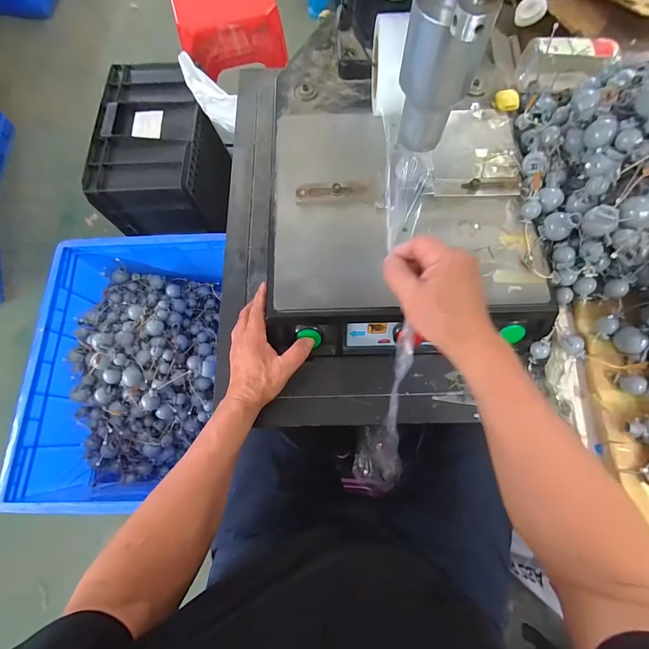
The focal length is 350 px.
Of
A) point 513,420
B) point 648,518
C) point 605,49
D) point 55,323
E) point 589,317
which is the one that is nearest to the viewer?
point 513,420

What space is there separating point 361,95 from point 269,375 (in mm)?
477

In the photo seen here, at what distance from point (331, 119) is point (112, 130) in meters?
0.63

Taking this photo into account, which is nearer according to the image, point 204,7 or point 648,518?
point 648,518

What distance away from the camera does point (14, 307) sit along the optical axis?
1345mm

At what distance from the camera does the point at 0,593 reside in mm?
1114

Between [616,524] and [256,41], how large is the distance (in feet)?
4.25

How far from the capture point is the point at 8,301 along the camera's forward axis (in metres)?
1.35

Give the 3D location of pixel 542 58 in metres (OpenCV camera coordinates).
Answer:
(0.332, -0.405, 0.529)

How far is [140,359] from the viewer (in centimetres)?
75.7

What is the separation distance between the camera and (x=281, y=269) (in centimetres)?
46.6

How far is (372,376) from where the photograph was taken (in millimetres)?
509

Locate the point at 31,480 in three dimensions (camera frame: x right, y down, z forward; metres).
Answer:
(-0.559, 0.297, 0.663)

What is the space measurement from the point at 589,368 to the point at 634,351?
49 mm

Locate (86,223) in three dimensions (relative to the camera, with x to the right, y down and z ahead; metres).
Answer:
(-0.977, -0.414, 1.429)

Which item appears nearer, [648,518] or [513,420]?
[513,420]

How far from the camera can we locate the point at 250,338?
459mm

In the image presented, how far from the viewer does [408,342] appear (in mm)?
358

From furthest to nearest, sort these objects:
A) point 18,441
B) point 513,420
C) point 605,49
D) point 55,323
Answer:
point 55,323 > point 18,441 > point 605,49 > point 513,420

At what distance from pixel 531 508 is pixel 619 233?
344 millimetres

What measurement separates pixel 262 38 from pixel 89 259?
2.603ft

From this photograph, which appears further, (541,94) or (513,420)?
(541,94)

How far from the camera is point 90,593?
0.30 meters
